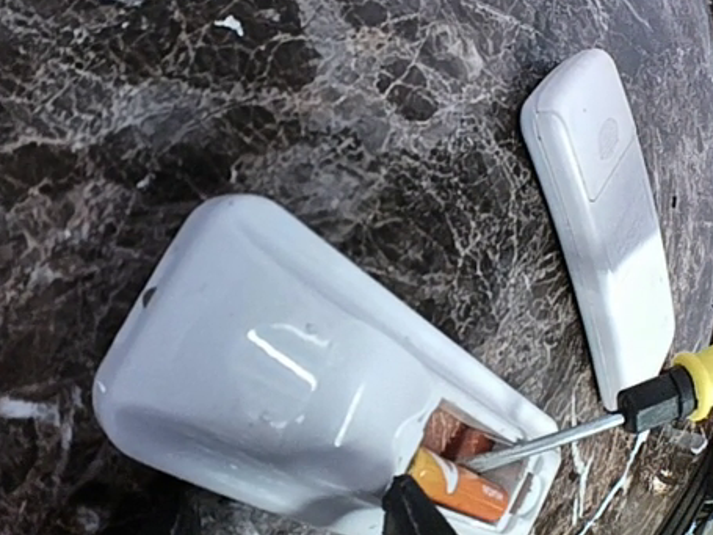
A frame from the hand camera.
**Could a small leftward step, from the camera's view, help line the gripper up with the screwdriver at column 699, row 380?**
no

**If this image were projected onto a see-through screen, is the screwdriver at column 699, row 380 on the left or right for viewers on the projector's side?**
right

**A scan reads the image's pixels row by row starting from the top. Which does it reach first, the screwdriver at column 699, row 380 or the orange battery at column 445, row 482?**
the screwdriver

